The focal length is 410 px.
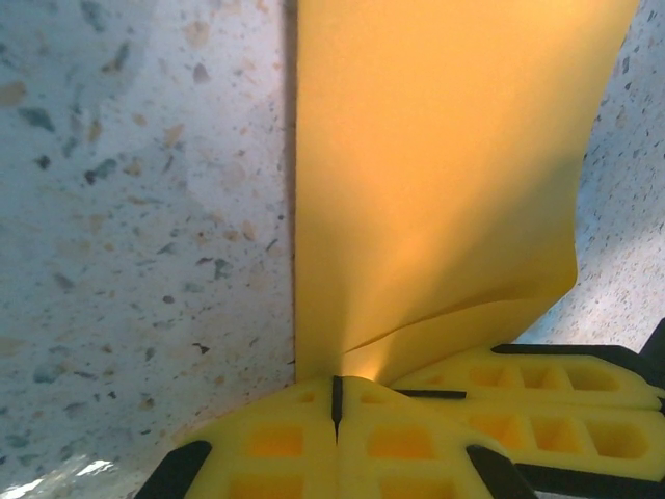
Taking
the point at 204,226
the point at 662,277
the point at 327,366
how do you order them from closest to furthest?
the point at 204,226
the point at 327,366
the point at 662,277

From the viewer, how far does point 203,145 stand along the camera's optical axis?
56 millimetres

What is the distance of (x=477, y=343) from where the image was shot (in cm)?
11.9

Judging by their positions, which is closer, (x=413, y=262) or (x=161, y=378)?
(x=161, y=378)

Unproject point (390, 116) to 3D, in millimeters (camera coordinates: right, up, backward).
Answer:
(10, 23, -71)

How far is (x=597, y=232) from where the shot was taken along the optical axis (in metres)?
0.147

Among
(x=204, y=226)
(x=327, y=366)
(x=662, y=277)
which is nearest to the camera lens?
(x=204, y=226)

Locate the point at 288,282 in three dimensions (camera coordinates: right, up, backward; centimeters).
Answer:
(-0.8, -0.6, -7.4)

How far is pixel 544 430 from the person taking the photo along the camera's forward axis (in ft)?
0.289

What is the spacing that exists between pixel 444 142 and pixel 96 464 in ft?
0.282

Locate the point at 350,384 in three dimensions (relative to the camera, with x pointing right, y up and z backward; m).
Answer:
(0.004, -0.028, -0.084)

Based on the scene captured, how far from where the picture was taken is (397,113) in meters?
0.072

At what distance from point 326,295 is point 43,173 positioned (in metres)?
0.050

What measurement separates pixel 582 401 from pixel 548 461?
2.1 cm

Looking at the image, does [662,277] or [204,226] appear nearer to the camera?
[204,226]

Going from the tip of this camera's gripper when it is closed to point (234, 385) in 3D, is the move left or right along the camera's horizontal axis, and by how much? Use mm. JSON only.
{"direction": "left", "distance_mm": 20}

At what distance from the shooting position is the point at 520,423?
0.286 feet

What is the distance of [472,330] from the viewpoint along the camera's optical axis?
0.115 m

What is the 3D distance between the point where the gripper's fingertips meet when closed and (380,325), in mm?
19

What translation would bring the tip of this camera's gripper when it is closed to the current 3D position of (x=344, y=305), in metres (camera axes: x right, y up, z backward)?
(0.001, 0.023, 0.009)

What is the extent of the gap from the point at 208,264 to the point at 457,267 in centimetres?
6.3

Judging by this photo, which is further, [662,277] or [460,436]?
[662,277]

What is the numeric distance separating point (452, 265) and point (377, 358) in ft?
0.096

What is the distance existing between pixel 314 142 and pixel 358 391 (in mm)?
49

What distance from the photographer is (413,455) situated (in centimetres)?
7.1

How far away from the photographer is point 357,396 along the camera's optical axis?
0.259 feet

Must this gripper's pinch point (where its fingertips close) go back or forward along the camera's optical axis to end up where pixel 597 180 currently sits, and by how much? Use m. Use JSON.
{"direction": "forward", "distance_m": 0.036}
